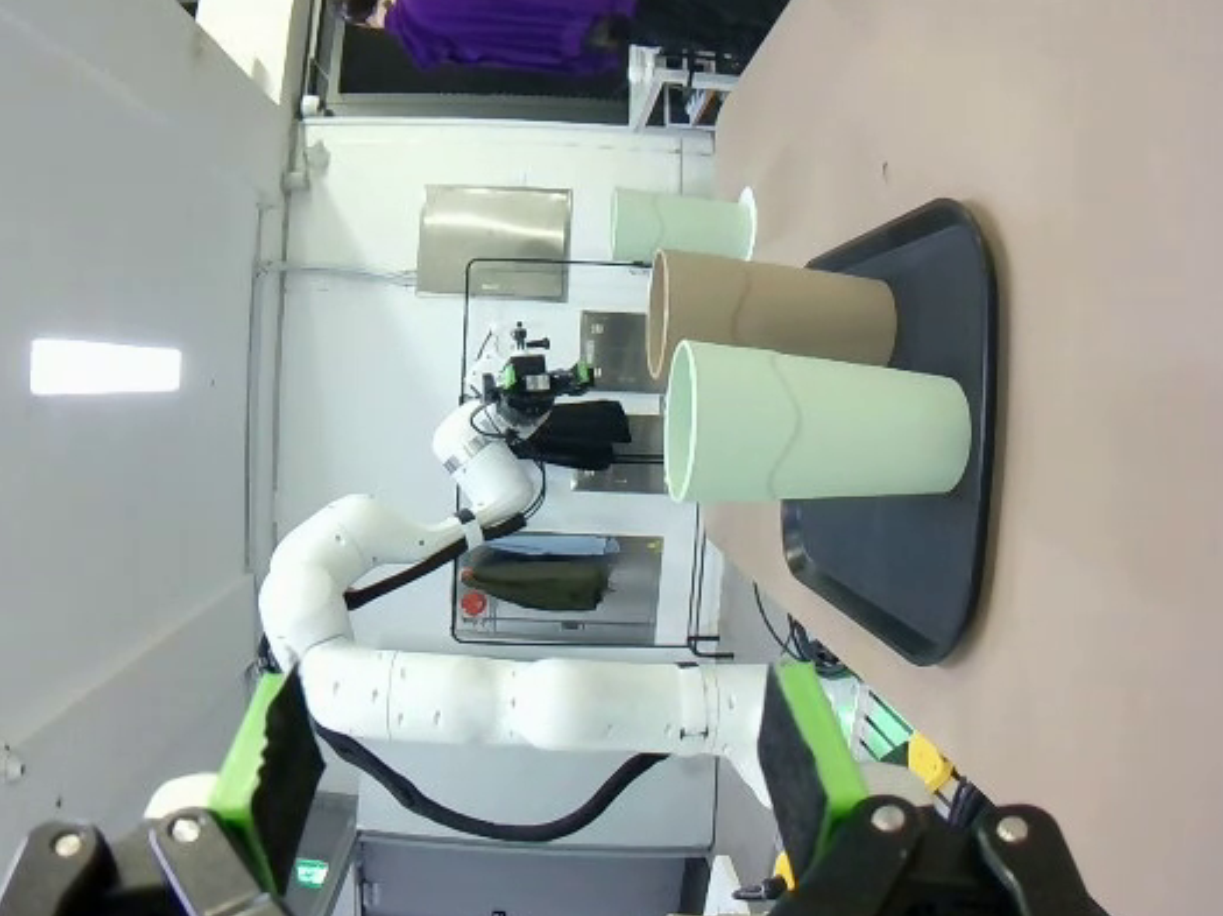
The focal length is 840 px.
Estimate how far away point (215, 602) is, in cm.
378.4
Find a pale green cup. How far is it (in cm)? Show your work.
Position in the image: (765, 425)
Edge pixels: (810, 498), (825, 359)
Apparent size = sqrt((825 - 810)^2 + (498 - 359)^2) = 140 px
Real size: about 7.3 cm
Distance = focal length * real size / apparent size = 840 * 7.3 / 140 = 43.8 cm
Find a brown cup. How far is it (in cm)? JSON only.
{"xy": [718, 299], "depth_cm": 50.4}
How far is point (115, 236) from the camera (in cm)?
275.6
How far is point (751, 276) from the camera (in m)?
0.512
